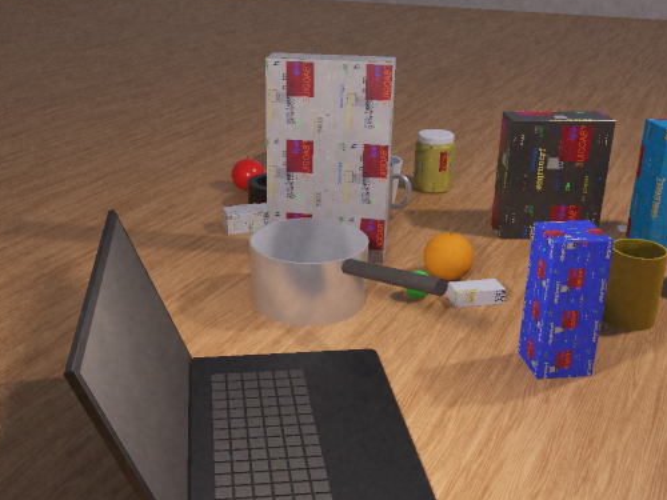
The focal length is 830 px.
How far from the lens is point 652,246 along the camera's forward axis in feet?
3.818

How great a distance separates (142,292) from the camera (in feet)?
2.985

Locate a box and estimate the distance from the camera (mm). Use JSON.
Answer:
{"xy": [550, 170], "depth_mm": 1398}

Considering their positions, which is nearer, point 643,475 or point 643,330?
point 643,475

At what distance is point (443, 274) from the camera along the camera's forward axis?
1255 mm

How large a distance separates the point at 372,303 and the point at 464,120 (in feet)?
3.657

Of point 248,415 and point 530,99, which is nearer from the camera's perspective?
point 248,415

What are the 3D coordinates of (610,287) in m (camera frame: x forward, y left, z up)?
(1.152, -0.376, -0.051)

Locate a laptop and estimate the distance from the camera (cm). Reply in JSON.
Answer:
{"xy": [247, 436], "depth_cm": 88.1}

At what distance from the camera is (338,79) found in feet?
4.055

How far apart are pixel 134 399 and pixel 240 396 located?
0.230m

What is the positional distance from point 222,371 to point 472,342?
0.339 metres

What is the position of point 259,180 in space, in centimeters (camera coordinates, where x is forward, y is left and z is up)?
(157.9, 14.3, 13.3)

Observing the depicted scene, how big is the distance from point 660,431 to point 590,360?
0.402ft

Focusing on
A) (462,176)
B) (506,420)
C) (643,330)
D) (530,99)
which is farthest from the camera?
(530,99)

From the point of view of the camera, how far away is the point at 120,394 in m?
0.703

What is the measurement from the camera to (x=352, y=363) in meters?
1.026

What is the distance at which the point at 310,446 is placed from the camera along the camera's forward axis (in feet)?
2.853

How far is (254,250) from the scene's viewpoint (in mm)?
1137

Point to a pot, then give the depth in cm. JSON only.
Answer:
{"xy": [319, 283], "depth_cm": 111.1}
